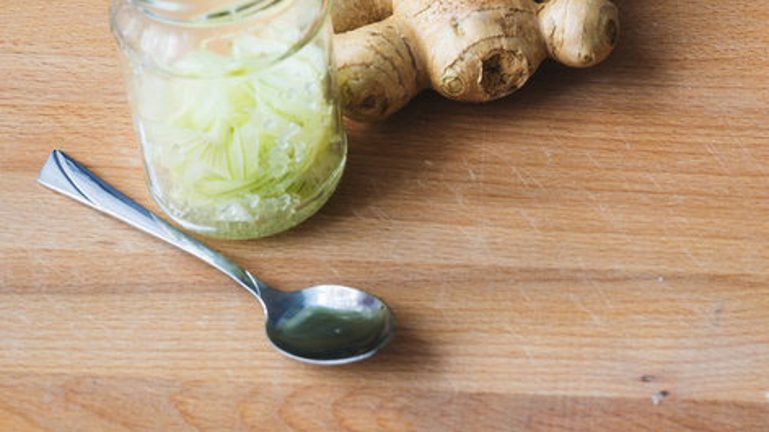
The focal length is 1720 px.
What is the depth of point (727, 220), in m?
0.563
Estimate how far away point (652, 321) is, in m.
0.535
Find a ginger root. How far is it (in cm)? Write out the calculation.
Location: (458, 26)
Edge pixels: (338, 39), (615, 10)
Size in the image = sqrt((615 - 338)^2 + (39 - 10)^2) = 279 px
Actual size ≈ 9.5 cm
Depth = focal length * actual size / size in the image = 1720 * 9.5 / 279 = 58.6 cm
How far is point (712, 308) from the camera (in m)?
0.539
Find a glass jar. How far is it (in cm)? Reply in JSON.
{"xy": [228, 57], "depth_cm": 53.1}
